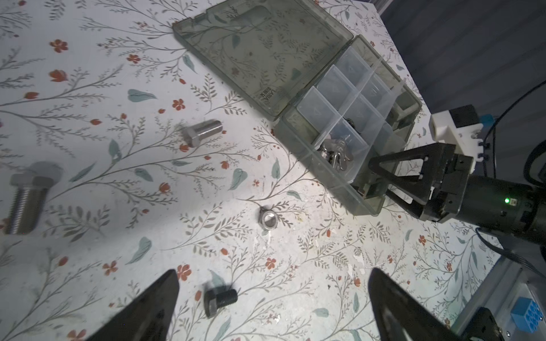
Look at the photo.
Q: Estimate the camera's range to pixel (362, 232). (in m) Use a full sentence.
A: In camera coordinates, pixel (362, 232) has a depth of 0.321 metres.
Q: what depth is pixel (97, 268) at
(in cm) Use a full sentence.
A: Pixel (97, 268) lies at roughly 18.9 centimetres from the camera.
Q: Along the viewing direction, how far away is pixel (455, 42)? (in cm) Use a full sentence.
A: Relative to the camera, pixel (455, 42) sits at a depth of 47.5 centimetres.
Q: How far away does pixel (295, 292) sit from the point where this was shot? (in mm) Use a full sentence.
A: Pixel (295, 292) sits 253 millimetres from the camera.
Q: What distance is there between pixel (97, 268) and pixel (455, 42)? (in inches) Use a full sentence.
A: The direct distance between pixel (97, 268) and pixel (455, 42) works out to 31.1 inches.
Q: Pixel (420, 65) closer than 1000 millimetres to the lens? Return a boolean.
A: true
